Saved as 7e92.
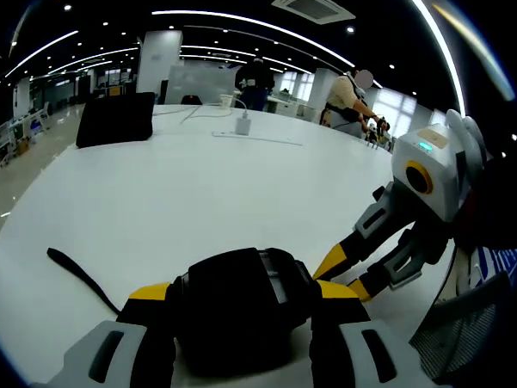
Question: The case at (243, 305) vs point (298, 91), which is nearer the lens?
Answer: The case at (243, 305)

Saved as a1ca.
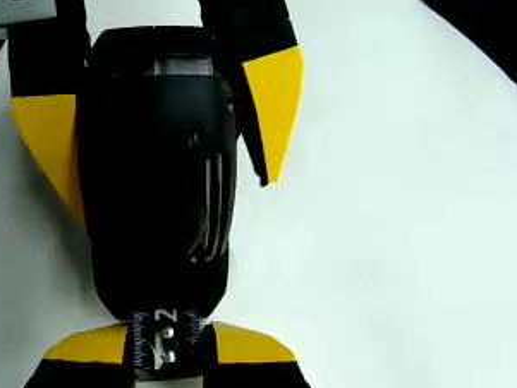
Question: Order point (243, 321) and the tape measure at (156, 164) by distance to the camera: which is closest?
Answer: The tape measure at (156, 164)

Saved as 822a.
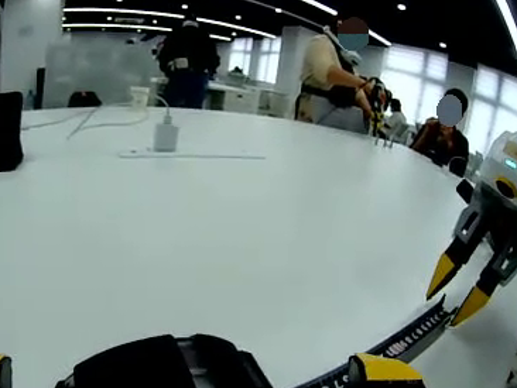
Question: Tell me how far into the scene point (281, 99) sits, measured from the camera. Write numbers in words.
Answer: Five hundred forty-eight centimetres

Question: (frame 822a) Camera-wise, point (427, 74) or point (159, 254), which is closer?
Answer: Point (159, 254)

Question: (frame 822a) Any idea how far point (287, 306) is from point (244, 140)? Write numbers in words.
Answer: Sixty centimetres

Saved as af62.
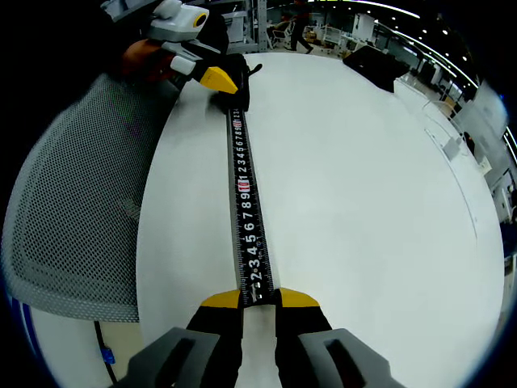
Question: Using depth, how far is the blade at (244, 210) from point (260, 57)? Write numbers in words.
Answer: Forty-nine centimetres

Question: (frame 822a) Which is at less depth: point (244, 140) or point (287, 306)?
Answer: Point (287, 306)

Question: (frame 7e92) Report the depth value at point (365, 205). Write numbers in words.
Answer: Thirty-five centimetres

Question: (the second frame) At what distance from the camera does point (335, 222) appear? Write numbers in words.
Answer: Seventeen centimetres

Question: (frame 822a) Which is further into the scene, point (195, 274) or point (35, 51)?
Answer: Point (35, 51)

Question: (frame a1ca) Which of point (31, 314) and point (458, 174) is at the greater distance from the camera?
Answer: Point (458, 174)

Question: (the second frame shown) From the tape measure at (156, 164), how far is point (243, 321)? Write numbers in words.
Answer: Eight centimetres

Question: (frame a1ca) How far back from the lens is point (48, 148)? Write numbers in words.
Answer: Ten centimetres

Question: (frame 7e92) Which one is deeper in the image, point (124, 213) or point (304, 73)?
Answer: Point (304, 73)

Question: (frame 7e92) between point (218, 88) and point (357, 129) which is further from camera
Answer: Point (357, 129)

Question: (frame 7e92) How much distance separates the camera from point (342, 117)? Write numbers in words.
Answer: One hundred thirty-eight centimetres

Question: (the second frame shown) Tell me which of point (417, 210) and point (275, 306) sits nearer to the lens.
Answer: Point (275, 306)

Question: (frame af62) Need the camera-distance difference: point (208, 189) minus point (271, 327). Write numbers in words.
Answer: Five centimetres

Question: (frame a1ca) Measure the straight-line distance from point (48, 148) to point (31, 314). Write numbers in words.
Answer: Seven centimetres

